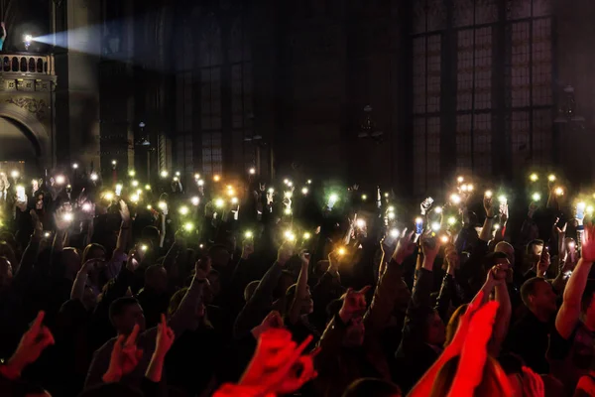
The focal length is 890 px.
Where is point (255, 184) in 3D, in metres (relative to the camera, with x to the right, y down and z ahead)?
(-1.18, -0.40, 24.78)

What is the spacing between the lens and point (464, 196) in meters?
17.3

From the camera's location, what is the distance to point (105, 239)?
41.5 ft

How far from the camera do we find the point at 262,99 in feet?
93.2

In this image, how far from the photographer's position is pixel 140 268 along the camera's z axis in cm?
977

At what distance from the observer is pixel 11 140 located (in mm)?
35000

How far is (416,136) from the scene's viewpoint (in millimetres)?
25266

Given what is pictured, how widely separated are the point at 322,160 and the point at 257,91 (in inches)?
139

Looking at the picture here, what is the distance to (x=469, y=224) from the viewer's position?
472 inches

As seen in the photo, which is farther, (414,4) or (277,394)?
(414,4)

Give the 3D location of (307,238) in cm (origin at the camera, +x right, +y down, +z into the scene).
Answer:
(15, 58, 1291)

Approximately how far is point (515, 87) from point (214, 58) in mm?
12287

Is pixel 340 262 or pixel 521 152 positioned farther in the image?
pixel 521 152

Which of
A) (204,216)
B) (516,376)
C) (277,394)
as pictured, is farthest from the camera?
(204,216)

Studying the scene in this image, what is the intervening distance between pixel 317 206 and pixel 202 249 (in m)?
4.22

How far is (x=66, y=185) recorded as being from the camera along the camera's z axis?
2411 cm

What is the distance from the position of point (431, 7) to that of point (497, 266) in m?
19.1

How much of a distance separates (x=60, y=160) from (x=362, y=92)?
14558mm

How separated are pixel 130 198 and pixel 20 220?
13.8 ft

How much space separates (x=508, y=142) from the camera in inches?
910

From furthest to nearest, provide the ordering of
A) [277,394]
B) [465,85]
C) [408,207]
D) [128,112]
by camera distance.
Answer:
[128,112] → [465,85] → [408,207] → [277,394]

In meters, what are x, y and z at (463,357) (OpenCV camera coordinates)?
(0.62, 0.60, 3.34)
